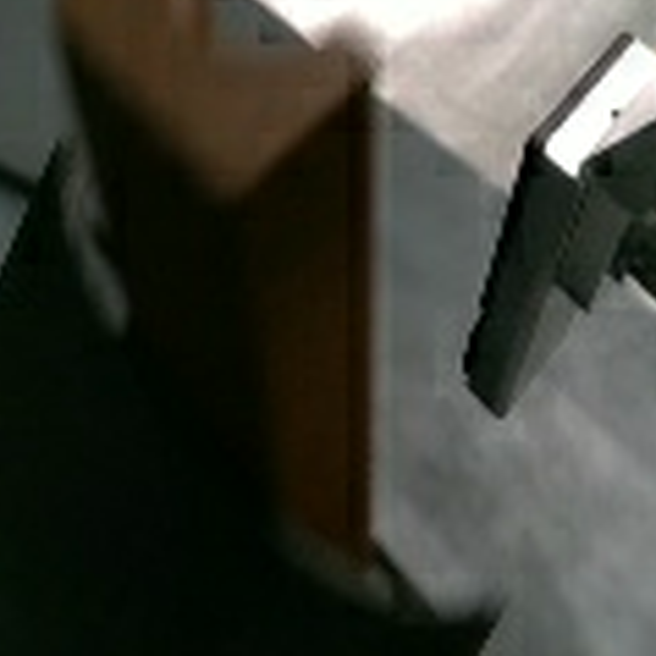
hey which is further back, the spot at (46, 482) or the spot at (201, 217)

The spot at (46, 482).

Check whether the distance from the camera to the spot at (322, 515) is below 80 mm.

Nope.

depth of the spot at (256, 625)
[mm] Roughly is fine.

153 mm.

